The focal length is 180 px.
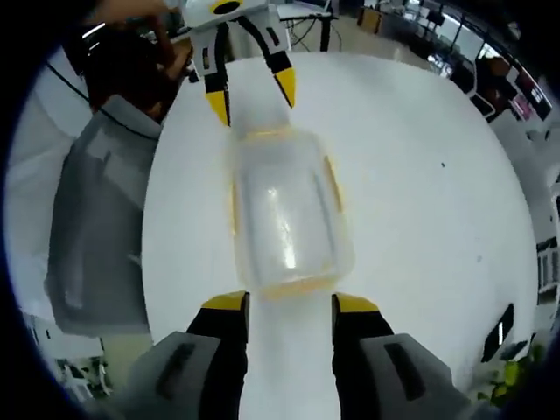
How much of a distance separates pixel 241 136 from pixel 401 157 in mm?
285

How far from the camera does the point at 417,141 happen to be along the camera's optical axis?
11.44 inches

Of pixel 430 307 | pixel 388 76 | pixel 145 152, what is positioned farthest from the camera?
pixel 388 76

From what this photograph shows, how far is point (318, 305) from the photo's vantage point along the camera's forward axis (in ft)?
0.68

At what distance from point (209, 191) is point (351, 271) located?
0.762 feet

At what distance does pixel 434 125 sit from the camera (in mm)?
311

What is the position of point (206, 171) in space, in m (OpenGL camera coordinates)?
(-0.133, 0.067, -0.278)

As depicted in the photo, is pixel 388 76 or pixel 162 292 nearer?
pixel 162 292

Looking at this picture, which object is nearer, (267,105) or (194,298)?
(194,298)

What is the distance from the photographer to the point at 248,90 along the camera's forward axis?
13.88 inches

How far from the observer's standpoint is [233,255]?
0.23 meters

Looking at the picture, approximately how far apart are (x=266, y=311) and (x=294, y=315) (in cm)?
3.5

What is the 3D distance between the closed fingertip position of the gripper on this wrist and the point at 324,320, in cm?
11.1

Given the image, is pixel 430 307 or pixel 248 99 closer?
pixel 430 307

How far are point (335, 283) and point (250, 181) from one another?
0.602 ft

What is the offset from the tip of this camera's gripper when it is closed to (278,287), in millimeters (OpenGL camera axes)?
(-22, -37, -89)

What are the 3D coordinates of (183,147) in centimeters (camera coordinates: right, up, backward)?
(-20.1, 12.6, -30.2)

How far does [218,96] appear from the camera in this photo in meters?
0.16

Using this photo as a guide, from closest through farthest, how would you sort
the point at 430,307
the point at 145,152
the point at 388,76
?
the point at 430,307 < the point at 145,152 < the point at 388,76

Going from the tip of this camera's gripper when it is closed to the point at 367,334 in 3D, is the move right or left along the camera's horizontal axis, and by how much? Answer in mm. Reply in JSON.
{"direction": "right", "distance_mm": 25}

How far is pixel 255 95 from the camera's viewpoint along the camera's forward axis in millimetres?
342

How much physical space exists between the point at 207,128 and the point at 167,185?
137 mm

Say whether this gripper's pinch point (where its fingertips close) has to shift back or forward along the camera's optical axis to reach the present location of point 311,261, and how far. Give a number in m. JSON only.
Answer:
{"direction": "forward", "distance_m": 0.099}

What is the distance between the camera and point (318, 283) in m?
0.22

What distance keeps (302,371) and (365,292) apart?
13.5cm

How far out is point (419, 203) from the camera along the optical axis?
24.6cm

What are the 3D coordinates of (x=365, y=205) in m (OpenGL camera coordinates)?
(0.110, 0.011, -0.248)
